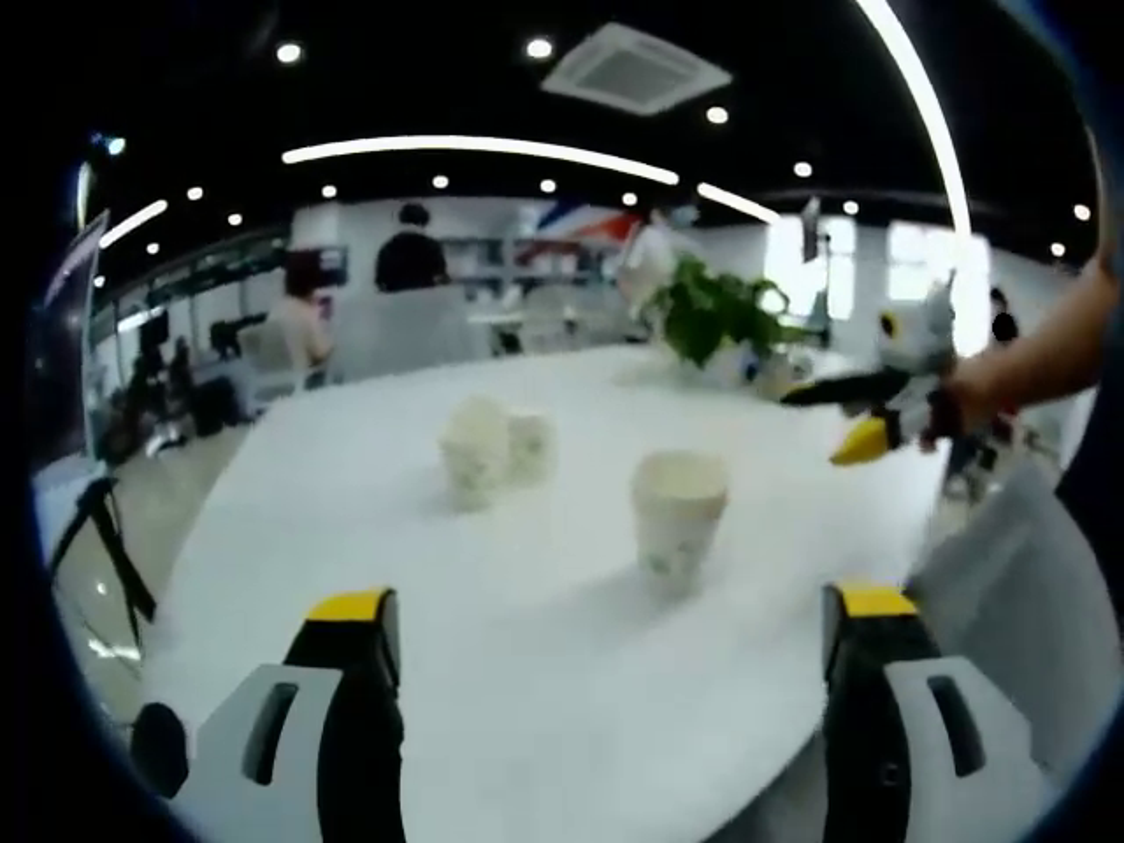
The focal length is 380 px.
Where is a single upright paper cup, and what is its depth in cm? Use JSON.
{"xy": [678, 517], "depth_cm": 23.6}
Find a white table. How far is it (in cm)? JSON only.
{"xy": [525, 703], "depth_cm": 18.2}
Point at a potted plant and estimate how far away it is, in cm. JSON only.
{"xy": [713, 313], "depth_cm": 75.3}
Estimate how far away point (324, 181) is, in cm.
293.3
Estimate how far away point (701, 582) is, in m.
0.289
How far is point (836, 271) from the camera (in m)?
4.318
